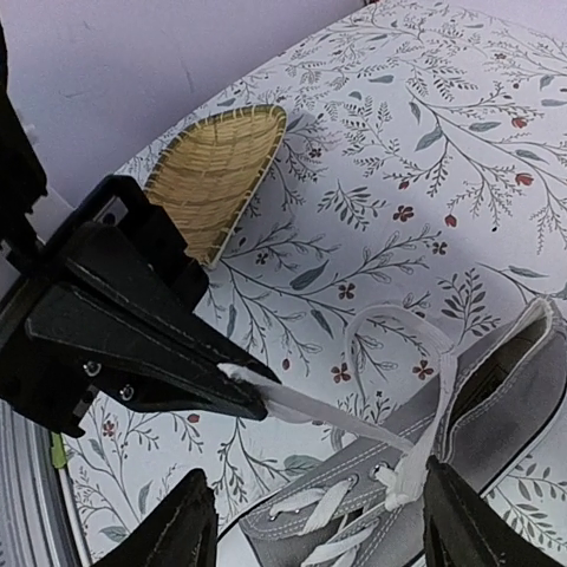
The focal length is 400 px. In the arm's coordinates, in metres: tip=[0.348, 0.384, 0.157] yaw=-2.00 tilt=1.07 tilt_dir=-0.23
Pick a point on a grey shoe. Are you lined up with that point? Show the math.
Grey shoe: pixel (504, 402)
Where the gripper would land if it went straight down: (383, 497)
Error right in the image ≈ 0.062 m
Error up in the image ≈ 0.038 m
Image right, in the arm's axes = (cos(yaw), sin(yaw)) = (cos(-2.00), sin(-2.00)) = (-0.416, -0.909)
Image up, in the arm's axes = (-sin(yaw), cos(yaw)) = (0.909, -0.416)
Move = error right × image right + error up × image up = 0.062 × (-0.416, -0.909) + 0.038 × (0.909, -0.416) = (0.009, -0.072) m
New position = tip + move = (0.348, 0.384) + (0.009, -0.072) = (0.357, 0.312) m
Distance to move = √(0.009² + (-0.072)²) = 0.073 m
Lined up (within 0.02 m)? 0.073 ≥ 0.02, so no
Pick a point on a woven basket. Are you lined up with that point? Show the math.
Woven basket: pixel (206, 177)
Where the gripper would land if it went straight down: (383, 497)
Error right in the image ≈ -0.172 m
Error up in the image ≈ 0.325 m
Image right, in the arm's axes = (cos(yaw), sin(yaw)) = (cos(-2.00), sin(-2.00)) = (-0.416, -0.909)
Image up, in the arm's axes = (-sin(yaw), cos(yaw)) = (0.909, -0.416)
Move = error right × image right + error up × image up = -0.172 × (-0.416, -0.909) + 0.325 × (0.909, -0.416) = (0.367, 0.021) m
New position = tip + move = (0.348, 0.384) + (0.367, 0.021) = (0.715, 0.405) m
Distance to move = √(0.367² + 0.021²) = 0.368 m
Lined up (within 0.02 m)? 0.368 ≥ 0.02, so no
